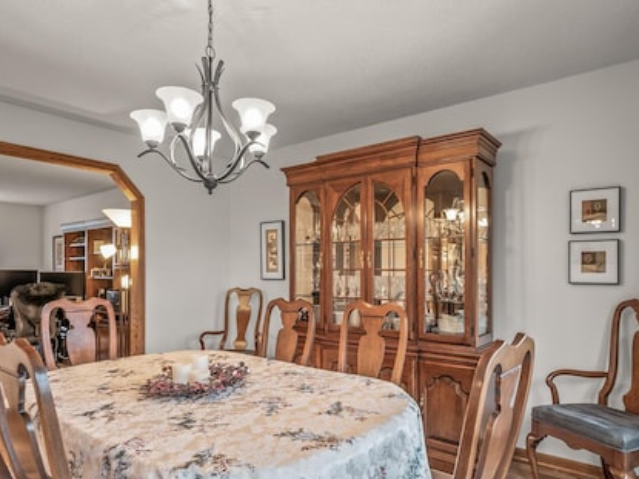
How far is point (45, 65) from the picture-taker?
8.81 feet

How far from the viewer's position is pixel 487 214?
10.1ft

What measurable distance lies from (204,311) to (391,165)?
239cm

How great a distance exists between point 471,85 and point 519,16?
822 mm

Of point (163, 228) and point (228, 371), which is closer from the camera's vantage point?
point (228, 371)

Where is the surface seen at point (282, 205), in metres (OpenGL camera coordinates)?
(-0.36, 0.32, -4.34)

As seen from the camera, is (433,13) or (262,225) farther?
(262,225)

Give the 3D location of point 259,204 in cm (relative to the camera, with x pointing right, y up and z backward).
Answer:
(-61, 35, -452)

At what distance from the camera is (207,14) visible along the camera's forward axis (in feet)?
7.28

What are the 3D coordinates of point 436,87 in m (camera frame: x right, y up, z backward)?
(0.80, 1.02, -3.09)

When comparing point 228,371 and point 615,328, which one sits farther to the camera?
point 615,328

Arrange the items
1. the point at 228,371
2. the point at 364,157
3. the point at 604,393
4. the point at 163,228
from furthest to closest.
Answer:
the point at 163,228 > the point at 364,157 > the point at 604,393 > the point at 228,371

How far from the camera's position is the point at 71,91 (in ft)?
10.00

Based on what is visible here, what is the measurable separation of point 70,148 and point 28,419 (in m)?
3.00

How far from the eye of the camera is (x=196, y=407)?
61.8 inches

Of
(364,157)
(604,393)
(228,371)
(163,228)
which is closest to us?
(228,371)

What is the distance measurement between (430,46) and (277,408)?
2085 mm

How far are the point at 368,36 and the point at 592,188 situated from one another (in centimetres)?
169

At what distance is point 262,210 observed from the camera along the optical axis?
4.49m

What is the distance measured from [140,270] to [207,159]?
211 centimetres

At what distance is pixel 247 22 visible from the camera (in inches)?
89.7

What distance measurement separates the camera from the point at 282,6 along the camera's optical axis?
216 cm

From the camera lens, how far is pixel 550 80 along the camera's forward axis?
3.00 meters
